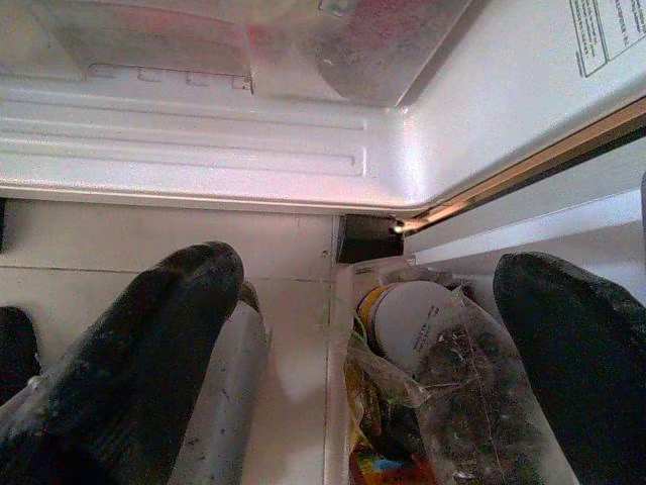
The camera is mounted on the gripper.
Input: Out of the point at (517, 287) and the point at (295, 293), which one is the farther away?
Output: the point at (295, 293)
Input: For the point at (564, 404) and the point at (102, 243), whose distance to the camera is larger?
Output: That would be the point at (102, 243).
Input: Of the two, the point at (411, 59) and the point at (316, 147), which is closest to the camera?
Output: The point at (411, 59) sits closer.
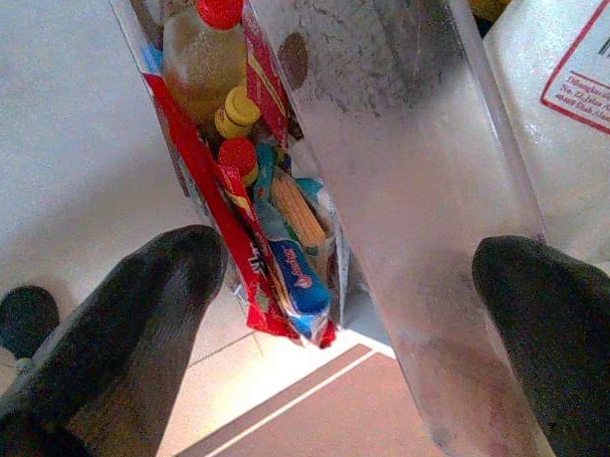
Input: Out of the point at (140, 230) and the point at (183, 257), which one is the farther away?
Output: the point at (140, 230)
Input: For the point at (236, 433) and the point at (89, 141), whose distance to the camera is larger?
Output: That would be the point at (236, 433).
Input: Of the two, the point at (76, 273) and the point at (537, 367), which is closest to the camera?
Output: The point at (537, 367) sits closer.
